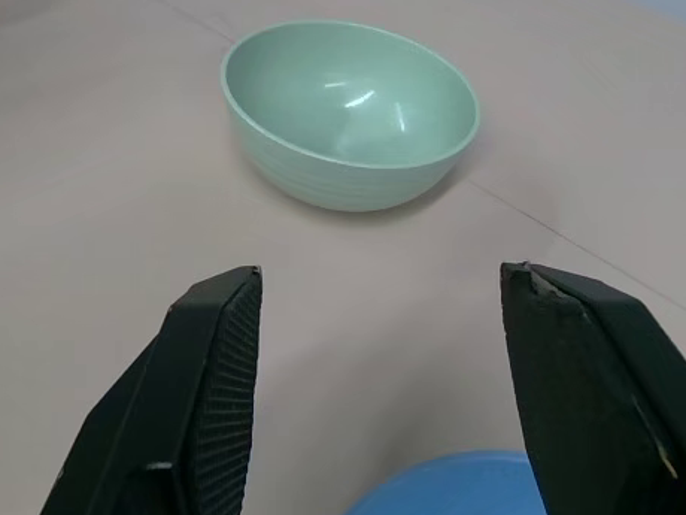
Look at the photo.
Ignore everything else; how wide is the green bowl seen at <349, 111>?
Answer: 12.5 cm
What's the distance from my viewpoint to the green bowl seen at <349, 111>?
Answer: 34.4 cm
